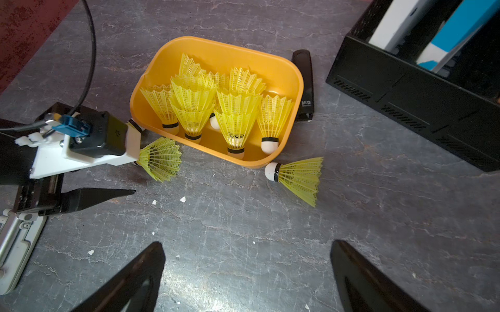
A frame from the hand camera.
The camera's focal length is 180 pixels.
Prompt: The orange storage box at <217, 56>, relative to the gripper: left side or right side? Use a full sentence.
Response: To center on the orange storage box, the arm must translate left.

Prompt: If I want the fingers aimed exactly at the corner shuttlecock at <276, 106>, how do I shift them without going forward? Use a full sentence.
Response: To aim the arm at the corner shuttlecock at <276, 106>, jog it 4.1 cm right and 3.1 cm up.

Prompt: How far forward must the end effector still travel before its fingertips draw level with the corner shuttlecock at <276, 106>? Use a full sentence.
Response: Looking down the gripper's axis, the fingertips are behind the corner shuttlecock at <276, 106> by 18.8 cm.

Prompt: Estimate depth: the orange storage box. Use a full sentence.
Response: The orange storage box has a depth from the camera of 30.0 cm.

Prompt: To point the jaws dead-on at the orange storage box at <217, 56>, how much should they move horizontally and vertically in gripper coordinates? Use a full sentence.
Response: The in-plane displacement from the gripper axis to the orange storage box at <217, 56> amounts to 5.2 cm left and 9.1 cm up.

